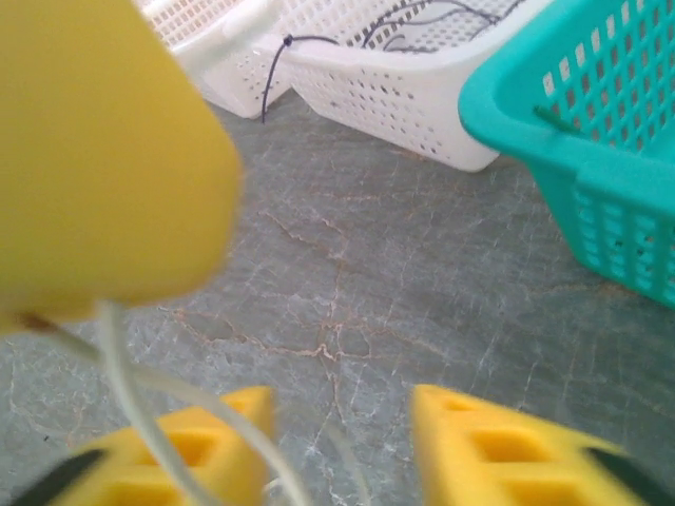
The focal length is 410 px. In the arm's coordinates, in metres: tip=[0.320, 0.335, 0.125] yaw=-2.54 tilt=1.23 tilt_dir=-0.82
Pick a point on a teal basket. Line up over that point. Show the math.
Teal basket: at (573, 99)
Spot straight below the gripper: (439, 502)
Offset right in the picture ≈ 0.095 m
Offset up in the picture ≈ 0.133 m
Picture right, in the arm's axes = (cos(yaw), sin(yaw)) = (cos(-2.54), sin(-2.54)) = (-0.824, -0.566)
Picture up, in the arm's axes = (-sin(yaw), cos(yaw)) = (0.566, -0.824)
Move = offset right · picture right + offset up · picture up = 0.095 · (-0.824, -0.566) + 0.133 · (0.566, -0.824) = (-0.003, -0.163) m
Goal = tip + move = (0.320, 0.335) + (-0.003, -0.163) = (0.317, 0.172) m
Distance to move = √((-0.003)² + (-0.163)²) = 0.163 m
Lined up to begin with (within 0.02 m)? 0.163 ≥ 0.02, so no
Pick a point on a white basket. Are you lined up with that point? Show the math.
White basket: at (399, 97)
Spot straight below the gripper: (439, 502)
Offset right in the picture ≈ 0.022 m (measured in the arm's xy plane; from this camera angle, the point appears left of the landing spot)
Offset up in the picture ≈ 0.179 m
Picture right, in the arm's axes = (cos(yaw), sin(yaw)) = (cos(-2.54), sin(-2.54)) = (-0.824, -0.566)
Picture up, in the arm's axes = (-sin(yaw), cos(yaw)) = (0.566, -0.824)
Move = offset right · picture right + offset up · picture up = 0.022 · (-0.824, -0.566) + 0.179 · (0.566, -0.824) = (0.083, -0.160) m
Goal = tip + move = (0.320, 0.335) + (0.083, -0.160) = (0.403, 0.175) m
Distance to move = √(0.083² + (-0.160)²) = 0.180 m
Lined up (within 0.02 m)? 0.180 ≥ 0.02, so no
